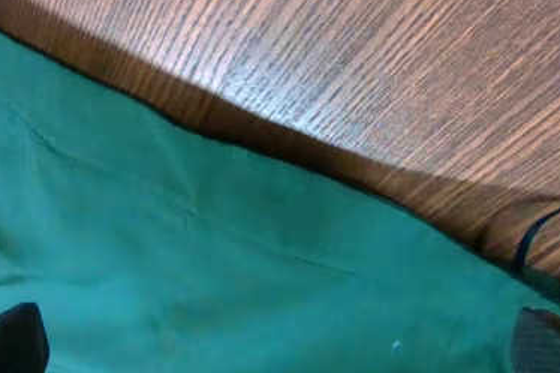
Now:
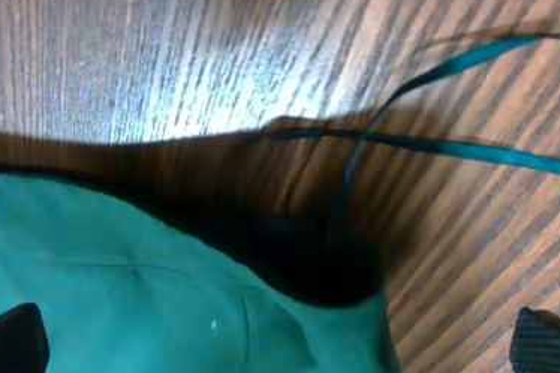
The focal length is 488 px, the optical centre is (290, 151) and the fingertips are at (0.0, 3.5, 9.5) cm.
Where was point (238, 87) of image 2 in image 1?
out of view
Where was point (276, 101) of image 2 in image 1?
out of view
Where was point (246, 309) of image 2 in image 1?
[453, 339]
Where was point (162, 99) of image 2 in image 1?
[481, 147]
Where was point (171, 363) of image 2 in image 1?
[320, 367]
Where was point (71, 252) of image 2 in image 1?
[296, 245]
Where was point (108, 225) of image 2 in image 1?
[365, 235]
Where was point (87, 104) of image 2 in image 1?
[402, 126]
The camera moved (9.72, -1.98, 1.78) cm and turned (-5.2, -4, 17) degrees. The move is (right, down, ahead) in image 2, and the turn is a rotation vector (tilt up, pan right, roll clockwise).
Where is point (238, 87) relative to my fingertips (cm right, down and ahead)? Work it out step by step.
Same point in image 1: out of view, so can't triangulate
Estimated depth ≈ 11.7 cm
Right of the camera = (x - centre x) × depth / focal length = (238 - 290) × 11.7 / 488 = -1.2 cm
Down from the camera = (y - centre y) × depth / focal length = (87 - 151) × 11.7 / 488 = -1.5 cm
Offset = (right, down, depth) - fingertips = (-1.2, -1.5, 11.7) - (0.0, 3.5, 9.5) = (-1.2, -5.0, 2.2) cm
Between the fingers? no
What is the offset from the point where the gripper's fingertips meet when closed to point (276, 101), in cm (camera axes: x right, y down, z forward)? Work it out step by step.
Same point in image 1: out of view, so can't triangulate
Estimated depth ≈ 11.6 cm
Right of the camera = (x - centre x) × depth / focal length = (276 - 290) × 11.6 / 488 = -0.3 cm
Down from the camera = (y - centre y) × depth / focal length = (101 - 151) × 11.6 / 488 = -1.2 cm
Offset = (right, down, depth) - fingertips = (-0.3, -1.2, 11.6) - (0.0, 3.5, 9.5) = (-0.3, -4.7, 2.1) cm
Between the fingers? no
